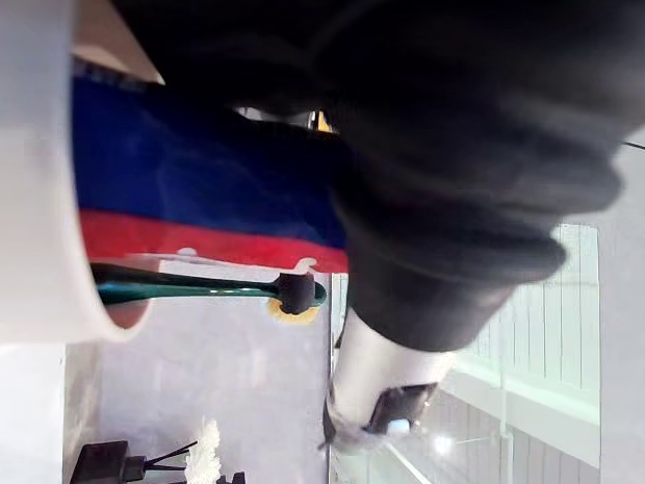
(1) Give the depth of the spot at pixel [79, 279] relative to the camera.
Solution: 0.065 m
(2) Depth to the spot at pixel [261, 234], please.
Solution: 0.076 m
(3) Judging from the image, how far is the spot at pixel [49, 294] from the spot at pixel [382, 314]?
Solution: 0.071 m
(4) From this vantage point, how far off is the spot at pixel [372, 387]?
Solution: 0.095 m
